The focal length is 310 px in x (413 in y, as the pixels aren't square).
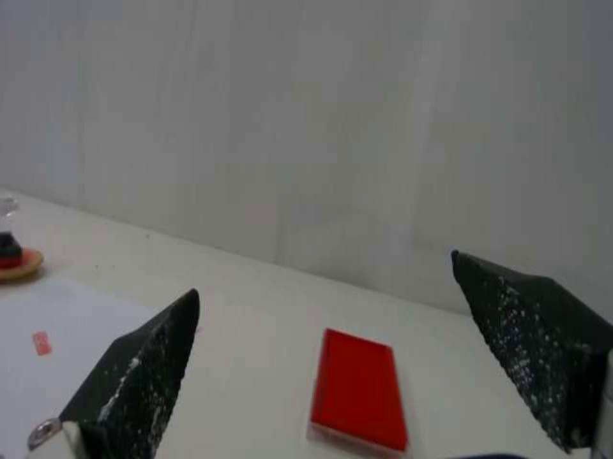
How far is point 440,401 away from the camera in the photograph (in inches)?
13.72

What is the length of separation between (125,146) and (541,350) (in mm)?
652

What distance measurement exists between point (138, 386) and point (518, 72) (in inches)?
21.72

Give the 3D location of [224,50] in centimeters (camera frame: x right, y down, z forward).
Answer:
(-13.7, -22.5, 51.0)

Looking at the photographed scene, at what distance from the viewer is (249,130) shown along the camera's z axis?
21.04 inches

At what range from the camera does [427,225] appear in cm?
52.3

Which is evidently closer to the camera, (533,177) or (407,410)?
(407,410)

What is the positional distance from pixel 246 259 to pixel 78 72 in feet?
1.30

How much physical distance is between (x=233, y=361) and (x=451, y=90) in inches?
16.68

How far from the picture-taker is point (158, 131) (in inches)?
21.99

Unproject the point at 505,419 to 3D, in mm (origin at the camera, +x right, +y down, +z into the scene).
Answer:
(223, 159, 345)

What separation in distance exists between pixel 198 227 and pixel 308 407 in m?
0.37

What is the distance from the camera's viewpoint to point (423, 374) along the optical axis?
385 mm

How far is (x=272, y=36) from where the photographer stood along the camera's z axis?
49.3cm

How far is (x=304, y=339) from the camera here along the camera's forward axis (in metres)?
0.40

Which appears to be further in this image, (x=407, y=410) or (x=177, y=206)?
(x=177, y=206)

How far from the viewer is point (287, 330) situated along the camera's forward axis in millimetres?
409

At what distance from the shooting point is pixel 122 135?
1.873 feet

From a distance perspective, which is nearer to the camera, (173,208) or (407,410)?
(407,410)

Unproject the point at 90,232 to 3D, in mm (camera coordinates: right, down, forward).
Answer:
(-377, 1, 536)

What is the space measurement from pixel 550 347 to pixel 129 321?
0.40 m
